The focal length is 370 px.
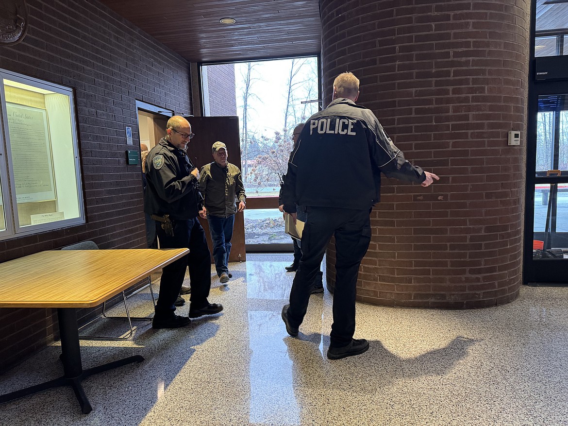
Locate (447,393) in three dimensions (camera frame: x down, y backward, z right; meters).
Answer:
(1.04, -2.11, 0.94)

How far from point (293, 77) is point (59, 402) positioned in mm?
4948

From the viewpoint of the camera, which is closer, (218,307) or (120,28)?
(218,307)

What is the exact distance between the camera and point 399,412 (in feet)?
6.43

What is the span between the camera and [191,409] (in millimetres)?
2049

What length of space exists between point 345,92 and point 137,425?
2.39 meters

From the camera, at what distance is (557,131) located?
3842mm

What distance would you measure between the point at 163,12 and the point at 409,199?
130 inches

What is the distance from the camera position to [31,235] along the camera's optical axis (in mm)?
2832

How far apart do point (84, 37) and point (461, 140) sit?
142 inches

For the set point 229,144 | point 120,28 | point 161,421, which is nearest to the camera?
point 161,421

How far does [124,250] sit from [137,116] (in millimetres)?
2245

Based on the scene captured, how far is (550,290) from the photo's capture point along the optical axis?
3.76 metres

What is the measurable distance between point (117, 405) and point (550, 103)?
184 inches

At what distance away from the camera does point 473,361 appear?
245 cm

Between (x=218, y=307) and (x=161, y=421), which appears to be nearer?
(x=161, y=421)

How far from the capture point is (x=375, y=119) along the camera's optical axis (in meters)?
2.46

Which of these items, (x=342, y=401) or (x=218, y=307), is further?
(x=218, y=307)

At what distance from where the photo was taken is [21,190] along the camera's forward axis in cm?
283

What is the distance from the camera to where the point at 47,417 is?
80.2 inches

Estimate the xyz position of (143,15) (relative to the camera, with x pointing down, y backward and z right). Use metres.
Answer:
(-2.20, -4.09, -1.56)

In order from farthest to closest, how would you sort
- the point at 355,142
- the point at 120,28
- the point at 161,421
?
the point at 120,28 → the point at 355,142 → the point at 161,421

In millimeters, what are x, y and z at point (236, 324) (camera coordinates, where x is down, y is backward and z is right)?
(958, -3152, -410)
